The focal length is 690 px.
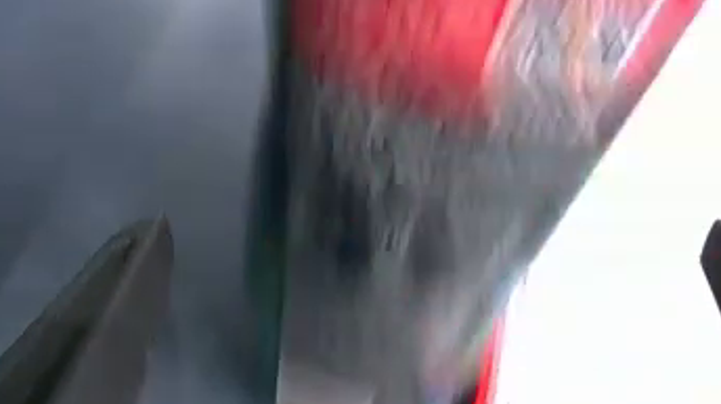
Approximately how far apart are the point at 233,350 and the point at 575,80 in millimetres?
147

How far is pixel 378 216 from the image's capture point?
0.362 feet

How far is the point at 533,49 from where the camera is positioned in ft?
0.290

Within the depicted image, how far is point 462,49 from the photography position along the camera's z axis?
0.292ft

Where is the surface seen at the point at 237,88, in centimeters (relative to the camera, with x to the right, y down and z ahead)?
(-4.6, -4.2, 27.0)

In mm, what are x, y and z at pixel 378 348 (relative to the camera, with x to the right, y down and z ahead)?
(4, 30, 139)

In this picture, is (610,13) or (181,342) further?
(181,342)

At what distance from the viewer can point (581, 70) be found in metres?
0.090

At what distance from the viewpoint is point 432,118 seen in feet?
0.315

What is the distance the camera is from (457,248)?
114mm

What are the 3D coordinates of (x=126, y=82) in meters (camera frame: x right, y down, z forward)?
(-0.086, -0.044, 0.266)

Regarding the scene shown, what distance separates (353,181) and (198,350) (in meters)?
0.121

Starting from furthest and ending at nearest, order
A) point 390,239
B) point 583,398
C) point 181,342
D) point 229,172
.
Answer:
point 583,398
point 229,172
point 181,342
point 390,239

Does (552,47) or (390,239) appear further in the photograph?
(390,239)

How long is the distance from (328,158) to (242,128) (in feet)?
0.524

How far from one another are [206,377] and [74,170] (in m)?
0.089

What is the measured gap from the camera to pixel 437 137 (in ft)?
0.322

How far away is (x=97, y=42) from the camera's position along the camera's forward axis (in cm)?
27.6

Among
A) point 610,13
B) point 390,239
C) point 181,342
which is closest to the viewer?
point 610,13

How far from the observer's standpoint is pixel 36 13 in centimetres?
28.2

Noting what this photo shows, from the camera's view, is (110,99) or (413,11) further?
(110,99)
